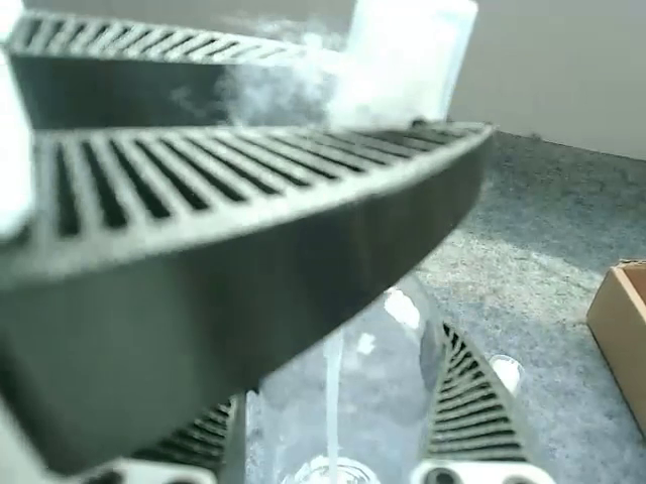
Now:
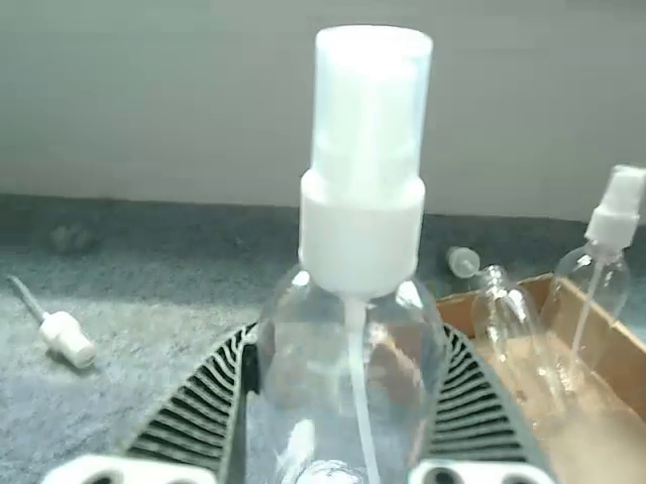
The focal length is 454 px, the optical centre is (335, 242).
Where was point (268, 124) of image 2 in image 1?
[489, 14]
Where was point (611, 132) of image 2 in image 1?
out of view
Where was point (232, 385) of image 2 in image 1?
on the gripper
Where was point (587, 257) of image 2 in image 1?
out of view
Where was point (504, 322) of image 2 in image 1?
out of view
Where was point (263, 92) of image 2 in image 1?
out of view
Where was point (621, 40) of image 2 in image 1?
out of view
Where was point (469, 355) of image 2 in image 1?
on the gripper
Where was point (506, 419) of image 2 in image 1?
on the gripper
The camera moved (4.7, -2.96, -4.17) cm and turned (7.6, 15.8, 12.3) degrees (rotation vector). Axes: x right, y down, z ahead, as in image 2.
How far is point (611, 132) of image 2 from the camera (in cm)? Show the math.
In image 1: out of view, so can't triangulate
Estimated depth: about 44.4 cm
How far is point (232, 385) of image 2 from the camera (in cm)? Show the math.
In image 1: it moves with the camera, so can't triangulate
Estimated depth: about 10.0 cm
